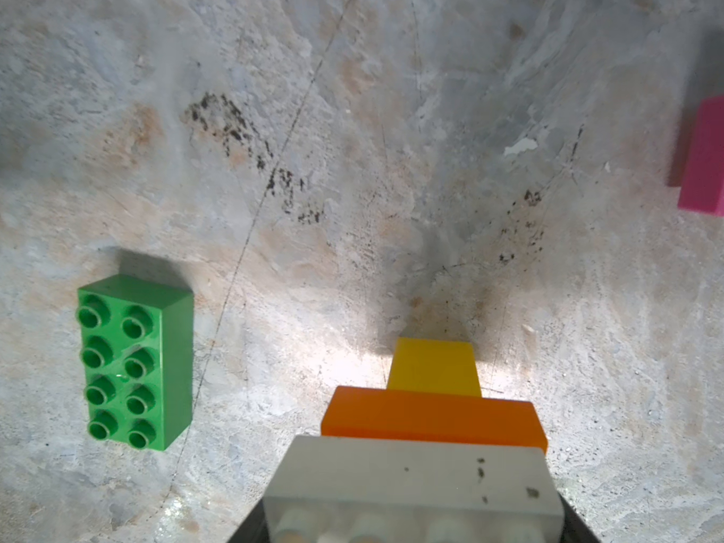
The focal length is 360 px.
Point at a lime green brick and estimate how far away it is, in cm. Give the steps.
Pixel: (133, 314)
Edges: (133, 446), (135, 278)
Apparent size = sqrt((135 - 133)^2 + (446 - 278)^2) = 168 px
Actual size ≈ 6.6 cm
Depth = focal length * actual size / apparent size = 360 * 6.6 / 168 = 14.1 cm
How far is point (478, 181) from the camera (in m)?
0.132
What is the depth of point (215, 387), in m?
0.166
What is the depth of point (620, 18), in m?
0.115
